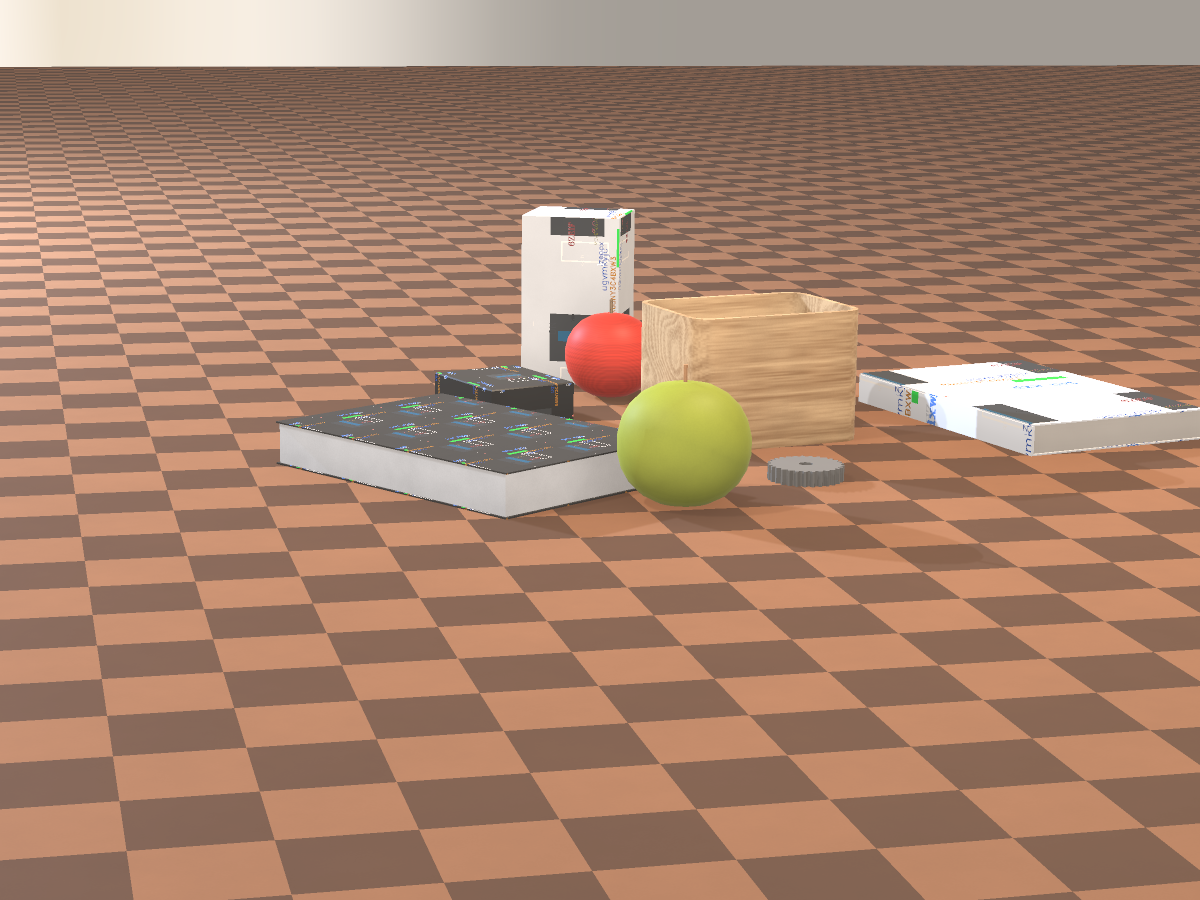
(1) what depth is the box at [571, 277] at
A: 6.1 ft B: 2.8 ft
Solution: A
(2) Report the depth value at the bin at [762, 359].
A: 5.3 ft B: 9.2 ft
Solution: A
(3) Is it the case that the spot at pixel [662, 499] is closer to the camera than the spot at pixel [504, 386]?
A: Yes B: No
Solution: A
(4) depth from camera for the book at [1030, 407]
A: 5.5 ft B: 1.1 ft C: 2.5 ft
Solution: A
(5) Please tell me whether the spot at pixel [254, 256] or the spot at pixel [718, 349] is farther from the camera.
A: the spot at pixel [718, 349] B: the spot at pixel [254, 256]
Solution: B
